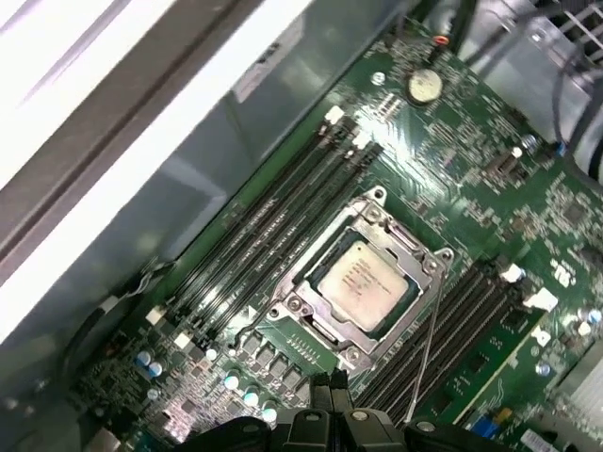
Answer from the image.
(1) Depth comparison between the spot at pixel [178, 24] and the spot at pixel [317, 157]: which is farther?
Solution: My answer is the spot at pixel [317, 157].
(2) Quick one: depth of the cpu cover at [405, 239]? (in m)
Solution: 0.218 metres or so.
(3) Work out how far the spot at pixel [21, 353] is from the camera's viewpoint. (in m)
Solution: Its depth is about 0.124 metres.
